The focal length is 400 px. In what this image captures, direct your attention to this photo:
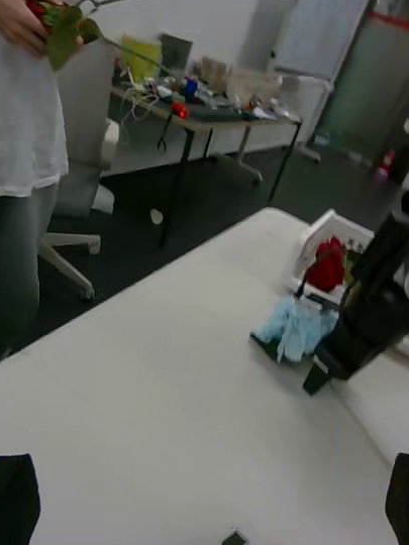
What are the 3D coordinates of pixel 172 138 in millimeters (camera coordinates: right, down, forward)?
(-256, -1065, 3147)

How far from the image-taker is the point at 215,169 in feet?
12.113

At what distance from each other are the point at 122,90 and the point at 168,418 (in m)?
1.909

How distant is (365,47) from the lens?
5091 millimetres

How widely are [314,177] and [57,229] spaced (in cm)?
324.6

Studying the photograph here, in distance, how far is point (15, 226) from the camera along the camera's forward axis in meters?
0.969

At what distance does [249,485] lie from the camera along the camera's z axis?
45.4 centimetres

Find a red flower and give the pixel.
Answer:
(58,26)

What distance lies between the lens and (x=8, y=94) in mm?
756

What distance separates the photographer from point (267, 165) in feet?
13.933

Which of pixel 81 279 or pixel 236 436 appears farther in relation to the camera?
pixel 81 279

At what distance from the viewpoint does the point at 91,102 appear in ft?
4.931

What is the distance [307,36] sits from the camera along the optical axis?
12.716 ft

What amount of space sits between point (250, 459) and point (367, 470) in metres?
0.164

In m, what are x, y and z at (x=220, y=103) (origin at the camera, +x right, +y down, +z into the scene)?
(0.102, -1.063, 2.470)

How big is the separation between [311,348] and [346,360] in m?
0.065

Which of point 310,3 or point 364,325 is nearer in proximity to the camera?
point 364,325

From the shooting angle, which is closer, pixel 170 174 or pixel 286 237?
pixel 286 237
